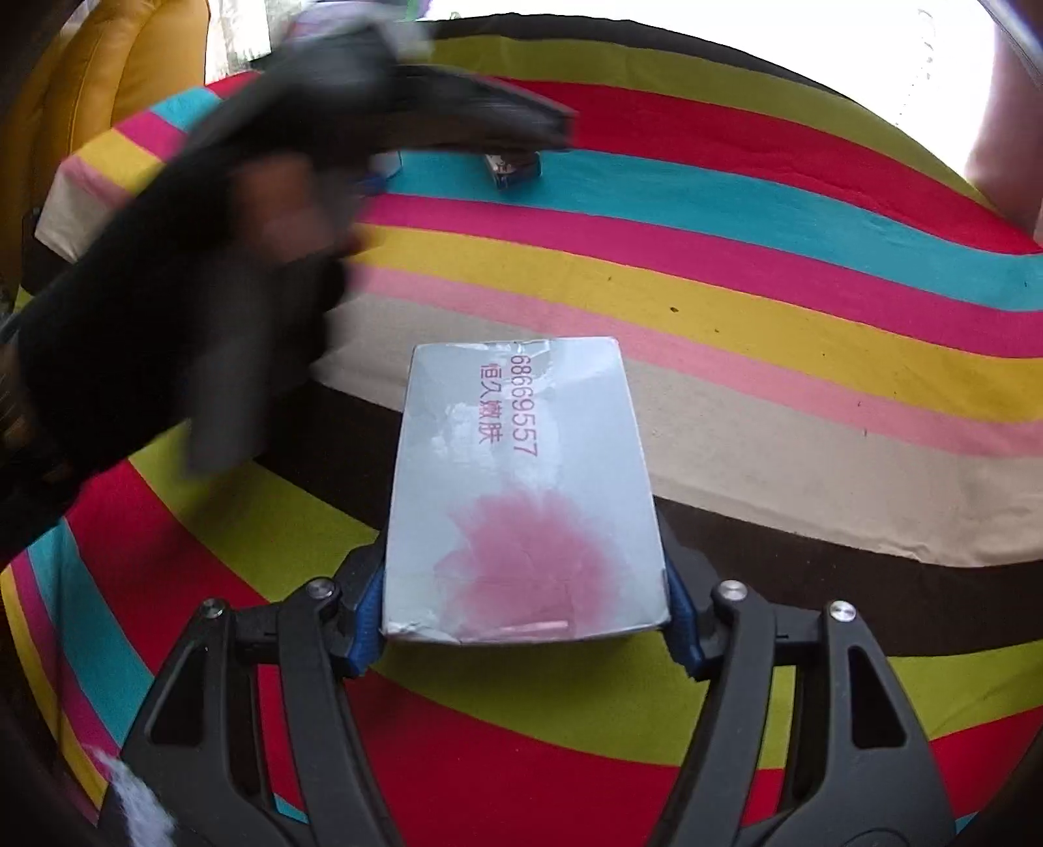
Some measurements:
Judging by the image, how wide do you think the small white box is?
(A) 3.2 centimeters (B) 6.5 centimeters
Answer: (B) 6.5 centimeters
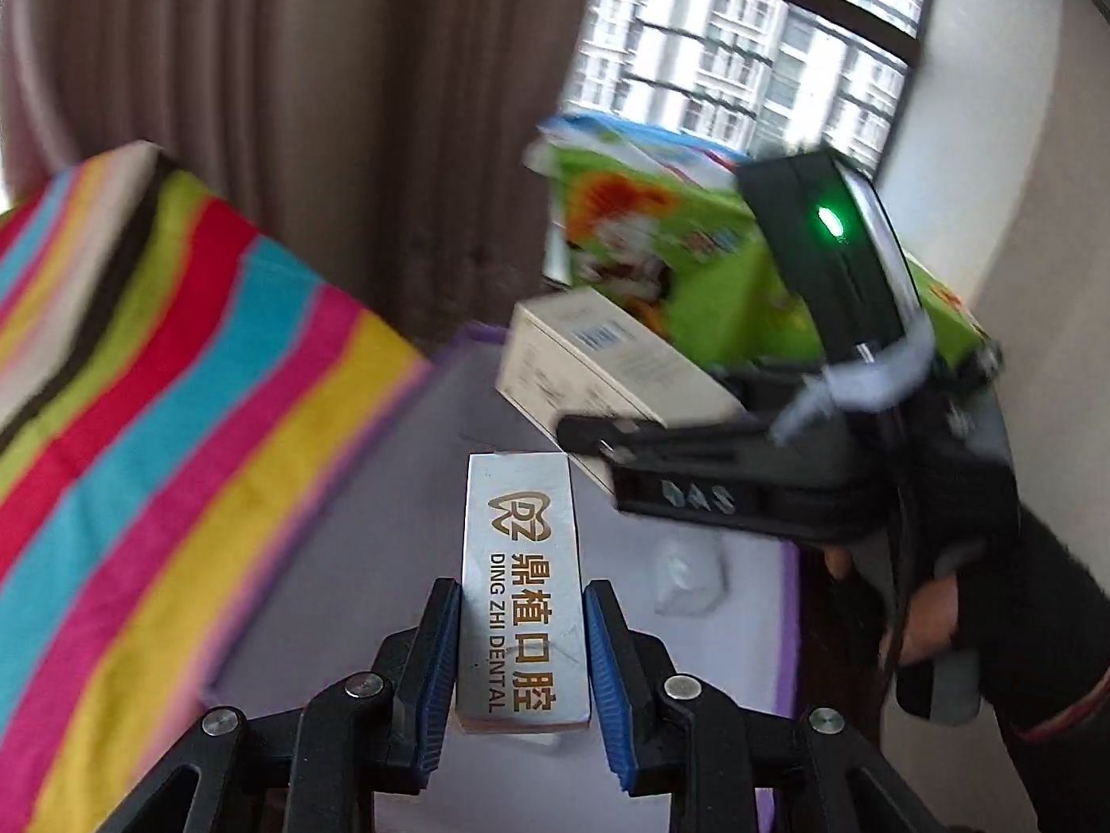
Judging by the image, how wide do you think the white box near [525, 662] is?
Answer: 2.8 centimeters.
